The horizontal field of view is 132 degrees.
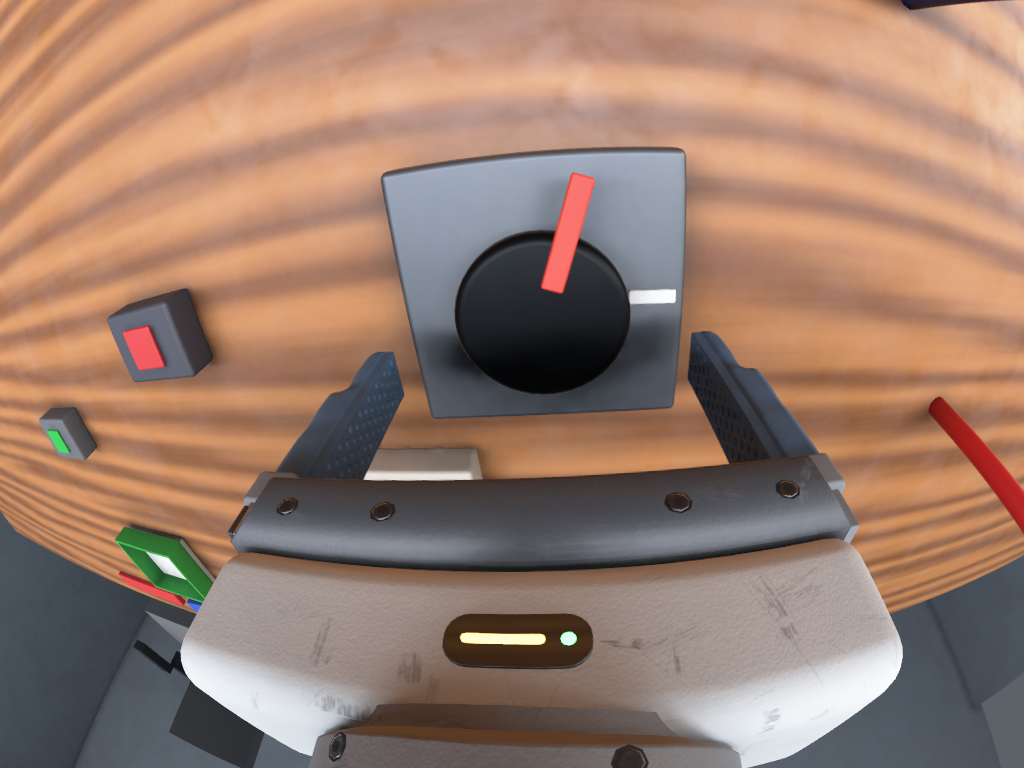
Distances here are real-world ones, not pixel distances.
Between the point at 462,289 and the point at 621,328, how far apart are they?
0.195 ft

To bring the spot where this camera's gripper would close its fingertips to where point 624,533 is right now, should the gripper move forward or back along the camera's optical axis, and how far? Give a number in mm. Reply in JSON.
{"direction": "back", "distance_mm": 99}

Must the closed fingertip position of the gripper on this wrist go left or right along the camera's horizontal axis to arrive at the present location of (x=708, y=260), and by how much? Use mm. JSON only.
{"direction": "right", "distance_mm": 80}

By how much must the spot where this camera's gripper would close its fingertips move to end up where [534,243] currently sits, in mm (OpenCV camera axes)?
(-4, -40, -19)

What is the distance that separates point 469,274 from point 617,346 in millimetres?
61

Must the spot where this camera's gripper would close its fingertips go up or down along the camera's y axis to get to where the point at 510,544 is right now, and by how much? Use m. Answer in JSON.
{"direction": "down", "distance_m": 0.032}

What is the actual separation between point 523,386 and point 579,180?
8.1 cm

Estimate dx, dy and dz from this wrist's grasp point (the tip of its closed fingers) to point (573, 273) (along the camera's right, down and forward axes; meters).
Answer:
(0.010, -0.031, -0.014)

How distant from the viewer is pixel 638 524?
0.214 ft

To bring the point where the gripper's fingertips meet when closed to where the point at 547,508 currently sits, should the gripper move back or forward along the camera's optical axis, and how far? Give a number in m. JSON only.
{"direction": "back", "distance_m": 0.092}

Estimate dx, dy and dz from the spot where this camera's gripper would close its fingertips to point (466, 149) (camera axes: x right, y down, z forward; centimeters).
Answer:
(-3.0, -9.2, 0.6)

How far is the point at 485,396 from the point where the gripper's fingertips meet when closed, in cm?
5.2

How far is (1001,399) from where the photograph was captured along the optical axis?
20.3cm

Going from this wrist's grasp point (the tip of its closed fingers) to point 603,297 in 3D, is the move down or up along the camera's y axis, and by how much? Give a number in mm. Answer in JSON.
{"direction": "up", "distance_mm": 23}

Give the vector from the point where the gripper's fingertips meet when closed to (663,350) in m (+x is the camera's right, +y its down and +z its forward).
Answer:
(0.056, -0.007, 0.025)

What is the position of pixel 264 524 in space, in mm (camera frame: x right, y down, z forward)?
(-47, 26, 72)

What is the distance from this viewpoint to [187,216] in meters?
0.188

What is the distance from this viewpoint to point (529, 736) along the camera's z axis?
0.034 m

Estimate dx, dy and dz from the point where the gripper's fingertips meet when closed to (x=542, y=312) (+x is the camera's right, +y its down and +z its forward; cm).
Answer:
(0.0, -1.8, -0.6)

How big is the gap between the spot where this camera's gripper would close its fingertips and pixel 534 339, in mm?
10
